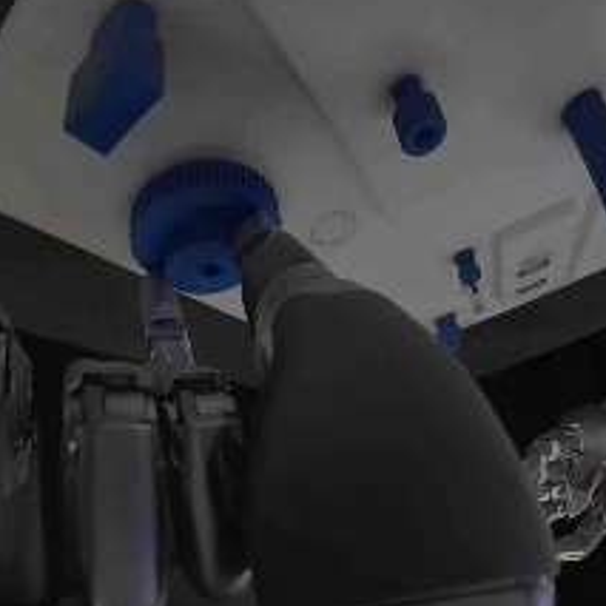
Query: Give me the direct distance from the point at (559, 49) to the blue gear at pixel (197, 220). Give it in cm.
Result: approx. 12.7 cm
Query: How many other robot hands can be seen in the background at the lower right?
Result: There is one other robot hand at the lower right.
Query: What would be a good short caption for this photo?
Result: Robot fingers gripping a round part on a board
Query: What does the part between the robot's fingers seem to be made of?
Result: Blue plastic
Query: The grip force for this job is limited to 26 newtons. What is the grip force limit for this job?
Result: The grip force limit is 26 newtons.
